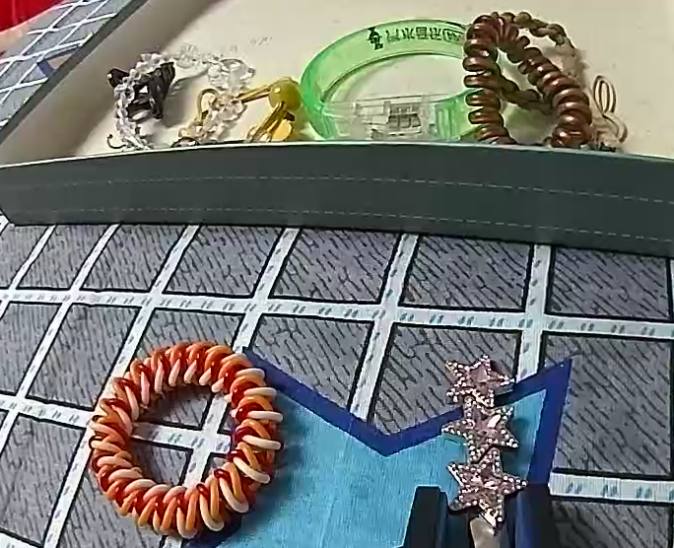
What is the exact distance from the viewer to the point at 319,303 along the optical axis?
0.172 m

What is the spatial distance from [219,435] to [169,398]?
0.071 feet

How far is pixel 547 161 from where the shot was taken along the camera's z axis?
0.463 ft

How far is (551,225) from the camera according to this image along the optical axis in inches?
6.23

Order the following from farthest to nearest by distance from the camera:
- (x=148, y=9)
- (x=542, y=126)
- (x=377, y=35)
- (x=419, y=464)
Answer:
1. (x=148, y=9)
2. (x=377, y=35)
3. (x=542, y=126)
4. (x=419, y=464)

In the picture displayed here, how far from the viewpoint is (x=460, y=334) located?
0.501 feet

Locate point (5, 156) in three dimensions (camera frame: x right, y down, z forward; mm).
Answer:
(-152, -56, 242)

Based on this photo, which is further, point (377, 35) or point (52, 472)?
point (377, 35)

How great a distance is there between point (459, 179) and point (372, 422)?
0.066 meters

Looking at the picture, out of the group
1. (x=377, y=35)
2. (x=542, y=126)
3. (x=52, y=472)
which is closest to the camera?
(x=52, y=472)

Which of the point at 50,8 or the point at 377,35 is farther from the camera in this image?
the point at 50,8

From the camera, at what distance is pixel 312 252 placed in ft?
0.610

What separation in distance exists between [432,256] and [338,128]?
2.47 inches

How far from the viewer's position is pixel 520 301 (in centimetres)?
15.5

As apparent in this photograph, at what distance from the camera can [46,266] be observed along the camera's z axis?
0.221 m

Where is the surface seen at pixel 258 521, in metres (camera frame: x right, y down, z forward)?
(-0.020, 0.057, 0.133)

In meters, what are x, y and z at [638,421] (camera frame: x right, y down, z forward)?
(0.069, 0.034, 0.125)

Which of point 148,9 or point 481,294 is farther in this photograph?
point 148,9

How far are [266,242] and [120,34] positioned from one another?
0.190 m

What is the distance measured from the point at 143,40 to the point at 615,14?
24.7 centimetres

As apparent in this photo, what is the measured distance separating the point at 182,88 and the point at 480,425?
8.57 inches

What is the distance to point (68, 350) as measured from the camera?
18.9cm

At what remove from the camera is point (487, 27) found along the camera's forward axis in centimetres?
19.0
